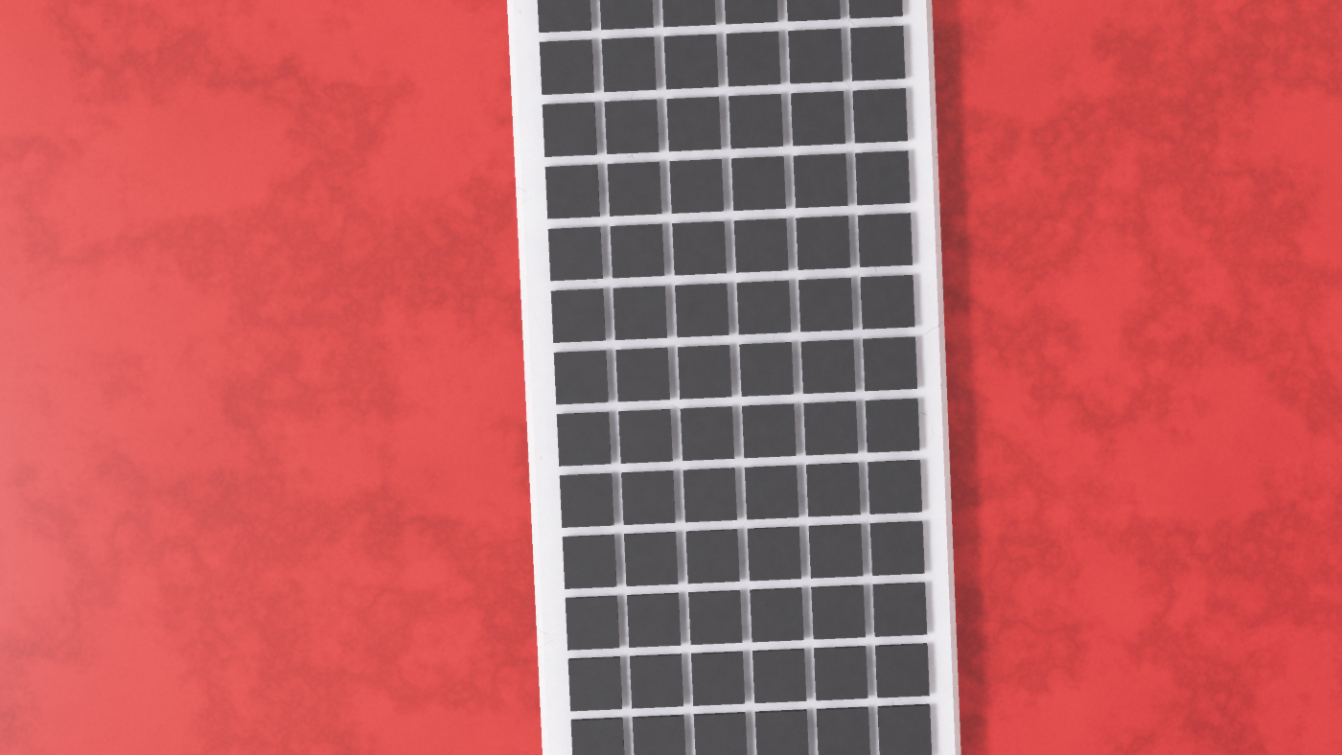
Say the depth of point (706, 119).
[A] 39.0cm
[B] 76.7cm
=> [B] 76.7cm
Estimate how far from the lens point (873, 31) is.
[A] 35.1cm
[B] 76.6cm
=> [B] 76.6cm
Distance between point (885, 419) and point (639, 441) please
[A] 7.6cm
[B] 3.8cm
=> [A] 7.6cm
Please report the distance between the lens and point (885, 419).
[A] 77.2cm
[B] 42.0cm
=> [A] 77.2cm
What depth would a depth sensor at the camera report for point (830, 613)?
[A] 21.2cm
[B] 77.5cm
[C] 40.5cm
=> [B] 77.5cm
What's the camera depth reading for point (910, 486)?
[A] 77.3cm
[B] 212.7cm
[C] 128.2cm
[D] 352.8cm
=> [A] 77.3cm
